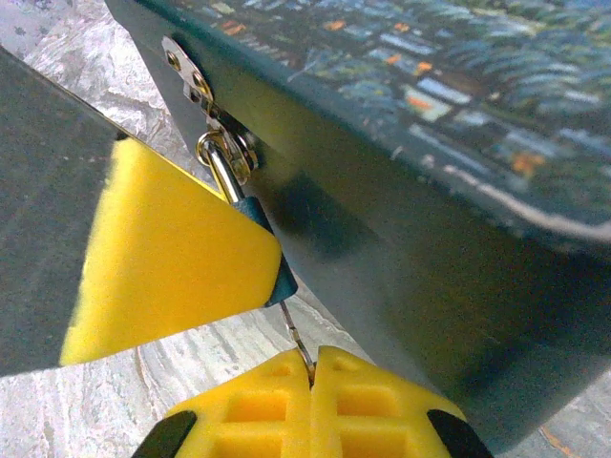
Compute the depth of the table at column 191, row 383 in camera coordinates. Roughly is fine. Reply in plain English.
Relative to the camera, the table at column 191, row 383 sits at a depth of 6 in.

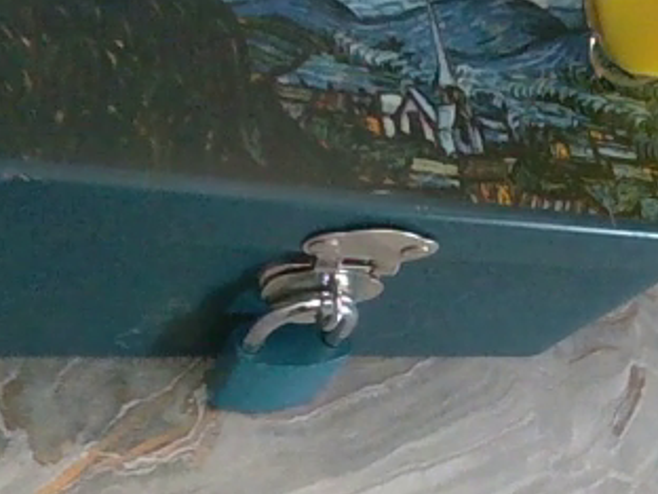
Compute the depth of the starry-night box at column 237, row 9 in camera coordinates. Roughly is fine. Reply in plain English.
Relative to the camera, the starry-night box at column 237, row 9 sits at a depth of 5 in.

